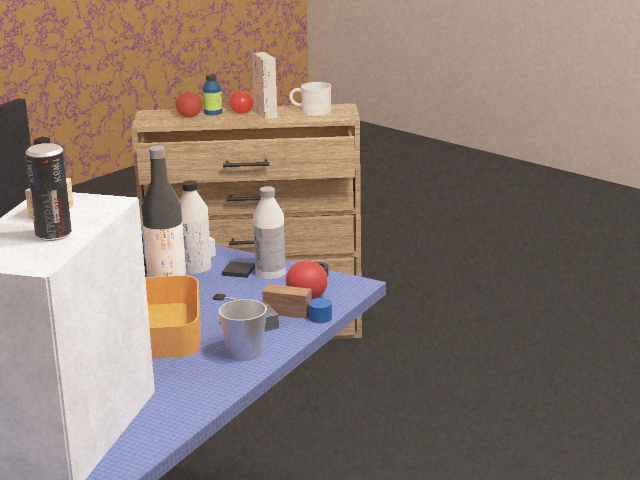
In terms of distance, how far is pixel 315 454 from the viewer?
3.15 meters

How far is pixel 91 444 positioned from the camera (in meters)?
1.83

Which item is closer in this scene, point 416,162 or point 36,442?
point 36,442

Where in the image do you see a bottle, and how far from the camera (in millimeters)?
(269, 236), 2441 millimeters

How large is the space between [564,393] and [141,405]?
1.71 metres

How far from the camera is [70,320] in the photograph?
1.73m

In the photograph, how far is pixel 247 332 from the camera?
212.5 cm

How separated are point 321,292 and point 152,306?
32.8cm

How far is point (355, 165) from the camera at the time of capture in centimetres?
352.7

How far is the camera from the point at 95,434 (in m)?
1.84

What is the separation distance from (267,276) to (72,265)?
2.598 feet

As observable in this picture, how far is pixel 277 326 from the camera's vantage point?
226.7cm

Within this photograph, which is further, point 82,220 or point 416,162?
point 416,162

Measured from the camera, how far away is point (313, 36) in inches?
231.04

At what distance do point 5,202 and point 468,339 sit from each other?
153.4cm

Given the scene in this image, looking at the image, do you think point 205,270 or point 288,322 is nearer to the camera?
point 288,322

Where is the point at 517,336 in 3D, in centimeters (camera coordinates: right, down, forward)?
(60.2, 29.4, 372.8)

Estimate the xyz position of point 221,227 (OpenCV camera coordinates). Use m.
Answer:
(-0.288, -0.037, 3.572)

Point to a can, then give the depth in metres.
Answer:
(48,191), 1.742 metres
